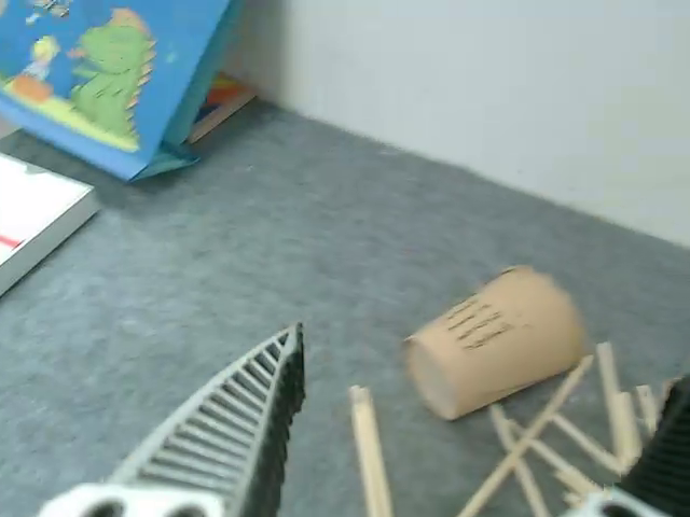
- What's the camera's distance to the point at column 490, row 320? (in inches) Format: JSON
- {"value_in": 10.8}
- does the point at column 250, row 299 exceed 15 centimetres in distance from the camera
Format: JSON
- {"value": true}
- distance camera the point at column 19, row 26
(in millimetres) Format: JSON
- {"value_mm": 420}
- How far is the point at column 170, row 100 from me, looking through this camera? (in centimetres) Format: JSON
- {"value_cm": 38.9}
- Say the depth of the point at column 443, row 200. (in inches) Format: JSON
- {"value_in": 17.5}
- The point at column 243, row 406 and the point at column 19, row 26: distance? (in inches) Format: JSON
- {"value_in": 18.8}
